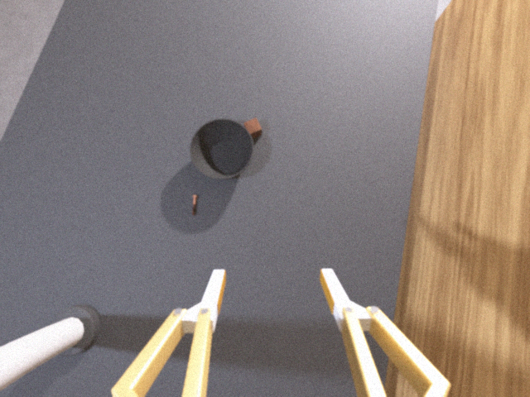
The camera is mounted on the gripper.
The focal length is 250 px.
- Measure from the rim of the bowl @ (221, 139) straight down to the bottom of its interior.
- about 0.053 metres
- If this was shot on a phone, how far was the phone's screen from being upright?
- about 80 degrees
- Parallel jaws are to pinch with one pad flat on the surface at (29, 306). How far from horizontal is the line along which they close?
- about 90 degrees
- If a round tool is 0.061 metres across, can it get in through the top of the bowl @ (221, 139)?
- yes
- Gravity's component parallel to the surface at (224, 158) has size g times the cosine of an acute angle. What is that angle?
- about 90 degrees
